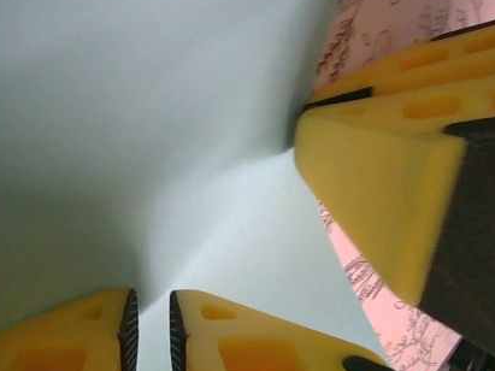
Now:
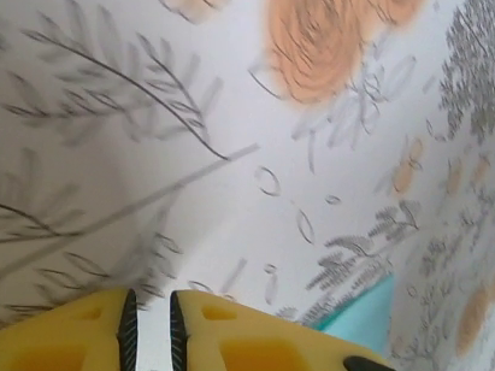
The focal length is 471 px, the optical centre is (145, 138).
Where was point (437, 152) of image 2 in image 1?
out of view
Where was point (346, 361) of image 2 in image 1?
on the gripper
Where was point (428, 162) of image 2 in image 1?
out of view
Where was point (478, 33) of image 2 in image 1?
out of view
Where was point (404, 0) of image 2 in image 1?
out of view
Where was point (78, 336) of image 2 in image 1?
on the gripper
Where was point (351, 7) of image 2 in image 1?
out of view
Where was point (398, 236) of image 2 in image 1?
out of view
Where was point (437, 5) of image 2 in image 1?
out of view
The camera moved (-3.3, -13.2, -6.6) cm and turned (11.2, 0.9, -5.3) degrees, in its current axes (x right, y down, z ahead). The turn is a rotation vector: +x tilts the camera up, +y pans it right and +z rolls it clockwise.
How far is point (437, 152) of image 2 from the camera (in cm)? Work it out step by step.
In image 1: out of view, so can't triangulate
Depth by eye ≈ 17.7 cm
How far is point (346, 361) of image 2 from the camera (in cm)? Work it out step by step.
In image 1: it moves with the camera, so can't triangulate
Depth by eye ≈ 6.2 cm
